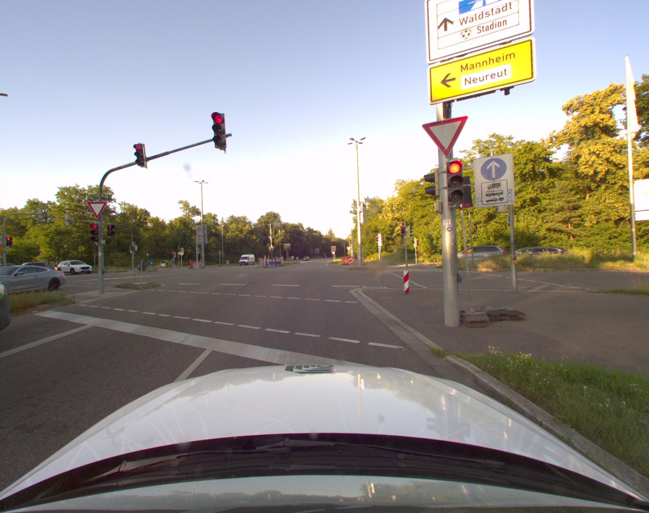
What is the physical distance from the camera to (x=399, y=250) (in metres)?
57.4

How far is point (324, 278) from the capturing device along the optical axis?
1666cm

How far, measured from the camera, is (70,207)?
5953cm

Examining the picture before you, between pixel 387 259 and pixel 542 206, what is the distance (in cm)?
2201

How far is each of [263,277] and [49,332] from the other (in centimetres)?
1317

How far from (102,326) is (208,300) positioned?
379 cm

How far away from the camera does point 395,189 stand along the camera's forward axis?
69.7m

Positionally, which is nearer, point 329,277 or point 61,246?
point 329,277

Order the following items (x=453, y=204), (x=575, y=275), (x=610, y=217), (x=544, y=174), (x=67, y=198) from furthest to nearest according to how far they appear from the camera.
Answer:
(x=67, y=198) → (x=544, y=174) → (x=610, y=217) → (x=575, y=275) → (x=453, y=204)

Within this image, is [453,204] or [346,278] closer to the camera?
[453,204]

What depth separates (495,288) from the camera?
445 inches

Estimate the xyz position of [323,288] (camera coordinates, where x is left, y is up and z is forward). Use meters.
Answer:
(0.12, -1.30, 12.57)

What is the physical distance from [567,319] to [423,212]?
4751 cm

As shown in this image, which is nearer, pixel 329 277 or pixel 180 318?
pixel 180 318

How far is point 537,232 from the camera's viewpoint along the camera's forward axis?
3752 cm

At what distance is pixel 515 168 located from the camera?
5.30 metres

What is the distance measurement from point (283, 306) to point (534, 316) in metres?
5.88

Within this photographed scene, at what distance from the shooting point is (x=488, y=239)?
130 ft

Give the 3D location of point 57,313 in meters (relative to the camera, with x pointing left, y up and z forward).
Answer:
(7.51, -1.59, 7.89)

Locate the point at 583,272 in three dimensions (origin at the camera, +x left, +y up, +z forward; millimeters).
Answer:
(-12650, -747, 15578)

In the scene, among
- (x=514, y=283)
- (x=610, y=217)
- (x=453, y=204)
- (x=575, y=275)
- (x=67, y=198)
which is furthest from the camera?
(x=67, y=198)

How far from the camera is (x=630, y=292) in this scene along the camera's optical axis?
926 cm

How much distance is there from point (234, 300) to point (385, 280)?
8172mm
